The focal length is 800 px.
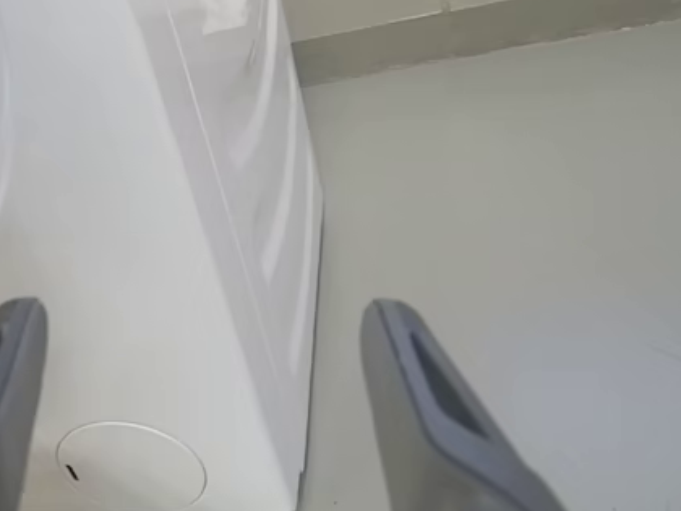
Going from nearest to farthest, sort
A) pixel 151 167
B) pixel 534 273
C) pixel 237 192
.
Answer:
pixel 151 167 < pixel 237 192 < pixel 534 273

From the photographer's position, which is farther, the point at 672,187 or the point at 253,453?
the point at 672,187

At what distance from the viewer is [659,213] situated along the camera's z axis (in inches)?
30.11

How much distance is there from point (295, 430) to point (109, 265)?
215 mm

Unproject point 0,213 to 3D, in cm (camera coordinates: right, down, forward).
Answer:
(-18.0, -2.1, 39.7)

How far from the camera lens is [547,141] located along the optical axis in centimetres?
88.4

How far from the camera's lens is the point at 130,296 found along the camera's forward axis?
0.431 meters

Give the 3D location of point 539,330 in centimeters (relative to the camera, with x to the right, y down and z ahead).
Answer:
(15.3, 5.8, 67.7)

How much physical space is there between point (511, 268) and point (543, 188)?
0.122 meters

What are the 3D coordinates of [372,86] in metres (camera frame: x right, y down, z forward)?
(0.041, -0.223, 1.063)

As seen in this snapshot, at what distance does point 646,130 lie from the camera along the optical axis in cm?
86.4

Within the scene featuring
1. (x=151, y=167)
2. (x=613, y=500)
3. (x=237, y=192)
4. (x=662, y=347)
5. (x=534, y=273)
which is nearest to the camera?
(x=151, y=167)

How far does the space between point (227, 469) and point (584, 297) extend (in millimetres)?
336

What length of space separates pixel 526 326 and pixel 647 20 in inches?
21.59

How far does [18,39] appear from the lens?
1.109 ft

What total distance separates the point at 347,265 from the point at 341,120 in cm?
29.6

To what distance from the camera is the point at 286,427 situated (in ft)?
1.785

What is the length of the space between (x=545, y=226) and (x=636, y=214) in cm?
7.6

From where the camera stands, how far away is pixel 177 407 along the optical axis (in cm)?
48.6

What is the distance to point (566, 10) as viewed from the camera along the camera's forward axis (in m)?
1.026

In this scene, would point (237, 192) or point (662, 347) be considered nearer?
point (237, 192)

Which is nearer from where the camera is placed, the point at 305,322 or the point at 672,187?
the point at 305,322

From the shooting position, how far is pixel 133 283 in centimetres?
42.4
